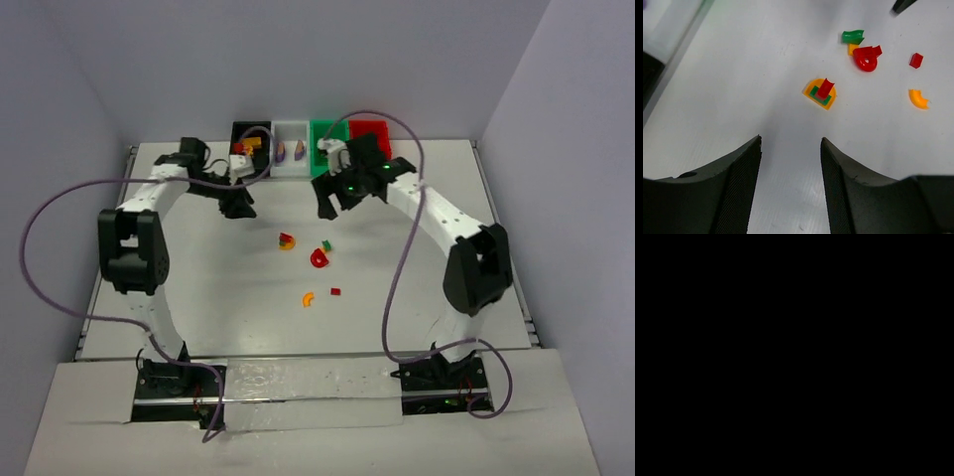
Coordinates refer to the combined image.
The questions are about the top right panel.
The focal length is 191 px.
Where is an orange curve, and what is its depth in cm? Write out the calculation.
Location: (918, 99)
Endpoints: (910, 89), (926, 109)
Size in the image = sqrt((926 - 910)^2 + (109 - 89)^2) = 26 px
Actual size ≈ 4.5 cm
Distance from the camera = focal length * actual size / size in the image = 191 * 4.5 / 26 = 33.1 cm
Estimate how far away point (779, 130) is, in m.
0.288
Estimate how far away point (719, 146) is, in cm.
27.0
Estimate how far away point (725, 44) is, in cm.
29.9
